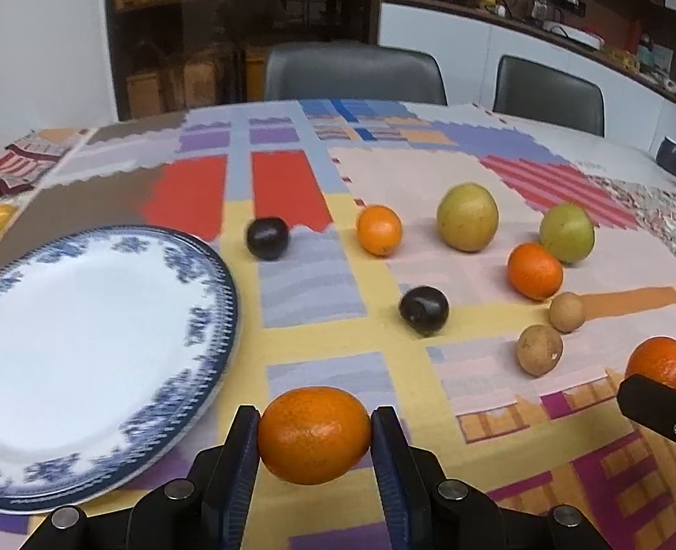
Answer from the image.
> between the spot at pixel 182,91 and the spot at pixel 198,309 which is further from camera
The spot at pixel 182,91 is further.
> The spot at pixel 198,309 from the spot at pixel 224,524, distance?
approx 6.1 inches
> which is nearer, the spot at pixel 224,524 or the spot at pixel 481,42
I'd say the spot at pixel 224,524.
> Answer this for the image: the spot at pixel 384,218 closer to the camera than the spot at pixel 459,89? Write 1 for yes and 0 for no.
1
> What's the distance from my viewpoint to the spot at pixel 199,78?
Maybe 45.8 inches.
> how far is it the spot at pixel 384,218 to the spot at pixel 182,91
I'd say 48.9 inches.
